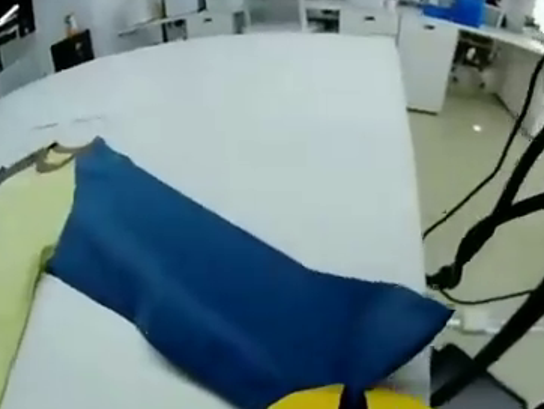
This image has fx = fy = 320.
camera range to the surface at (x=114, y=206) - 0.261 metres
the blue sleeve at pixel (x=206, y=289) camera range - 0.176 metres
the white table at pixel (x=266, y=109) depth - 0.404 metres
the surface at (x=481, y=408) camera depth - 0.616 metres
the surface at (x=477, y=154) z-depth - 1.716 metres
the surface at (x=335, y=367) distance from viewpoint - 0.114 metres
